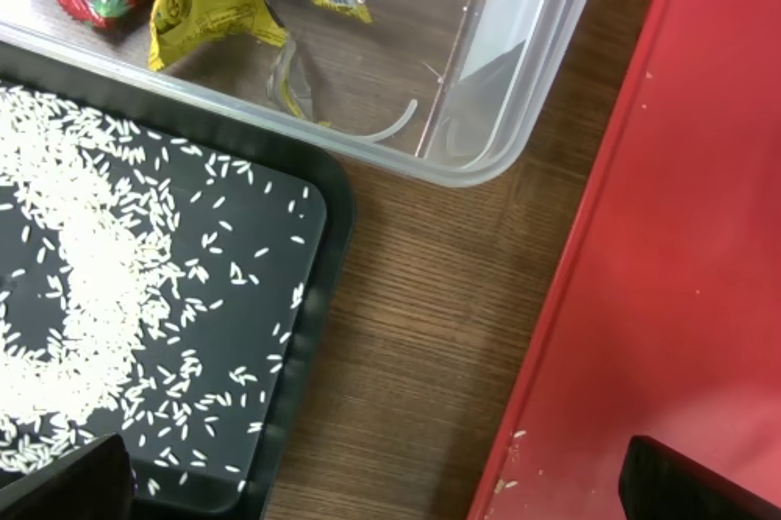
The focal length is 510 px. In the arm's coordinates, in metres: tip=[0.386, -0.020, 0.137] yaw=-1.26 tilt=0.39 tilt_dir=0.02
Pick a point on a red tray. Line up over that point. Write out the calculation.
Red tray: at (683, 356)
Going straight down, the gripper lands at: (342, 328)
Offset right in the picture ≈ 0.176 m
Offset up in the picture ≈ -0.017 m
Picture right, in the arm's axes = (cos(yaw), sin(yaw)) = (cos(-1.26), sin(-1.26)) = (0.306, -0.952)
Picture up, in the arm's axes = (-sin(yaw), cos(yaw)) = (0.952, 0.306)
Move = offset right × picture right + offset up × picture up = 0.176 × (0.306, -0.952) + (-0.017) × (0.952, 0.306) = (0.038, -0.173) m
Goal = tip + move = (0.386, -0.020) + (0.038, -0.173) = (0.424, -0.193) m
Distance to move = √(0.038² + (-0.173)²) = 0.177 m
Lined up to begin with (within 0.02 m)? 0.177 ≥ 0.02, so no
